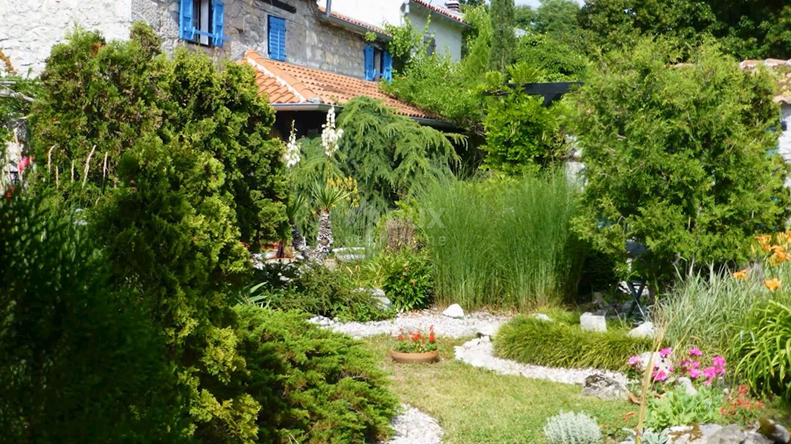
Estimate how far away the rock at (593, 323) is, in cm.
718.0
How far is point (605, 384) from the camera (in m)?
5.887
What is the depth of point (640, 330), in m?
6.705
